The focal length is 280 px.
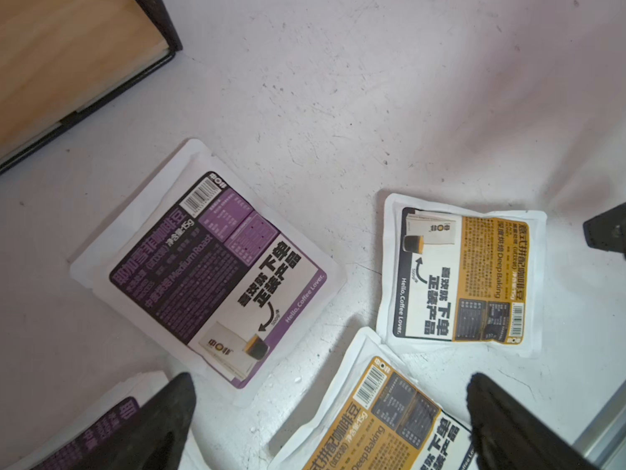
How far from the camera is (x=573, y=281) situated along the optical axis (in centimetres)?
20.5

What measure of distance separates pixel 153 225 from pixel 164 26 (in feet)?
0.351

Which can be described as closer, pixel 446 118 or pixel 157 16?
pixel 157 16

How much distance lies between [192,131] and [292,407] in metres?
0.172

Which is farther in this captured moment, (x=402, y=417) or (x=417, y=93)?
(x=417, y=93)

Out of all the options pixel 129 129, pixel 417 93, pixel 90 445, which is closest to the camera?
pixel 90 445

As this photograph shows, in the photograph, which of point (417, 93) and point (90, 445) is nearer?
point (90, 445)

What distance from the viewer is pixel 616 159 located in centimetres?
21.7

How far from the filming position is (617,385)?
8.00 inches

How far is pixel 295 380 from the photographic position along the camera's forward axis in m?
0.176

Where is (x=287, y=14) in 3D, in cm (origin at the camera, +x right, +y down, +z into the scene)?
(-1.7, -14.1, 19.1)

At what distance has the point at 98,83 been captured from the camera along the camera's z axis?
16.2 cm

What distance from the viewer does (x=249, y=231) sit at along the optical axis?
0.168m

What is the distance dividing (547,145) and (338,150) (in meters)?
0.170

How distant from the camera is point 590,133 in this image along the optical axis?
21.6cm

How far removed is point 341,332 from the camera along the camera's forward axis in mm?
182

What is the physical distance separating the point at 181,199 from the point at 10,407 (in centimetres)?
13.4

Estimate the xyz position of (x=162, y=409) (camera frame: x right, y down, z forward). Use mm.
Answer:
(-41, 45, 80)

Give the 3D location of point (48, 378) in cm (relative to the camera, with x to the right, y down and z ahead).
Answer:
(-14.2, 7.3, 16.1)

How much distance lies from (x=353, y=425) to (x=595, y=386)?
19.3 cm

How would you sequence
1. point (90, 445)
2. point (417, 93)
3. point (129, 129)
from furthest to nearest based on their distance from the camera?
1. point (417, 93)
2. point (129, 129)
3. point (90, 445)

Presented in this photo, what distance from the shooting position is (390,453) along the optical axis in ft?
0.543

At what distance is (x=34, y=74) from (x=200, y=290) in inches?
5.45
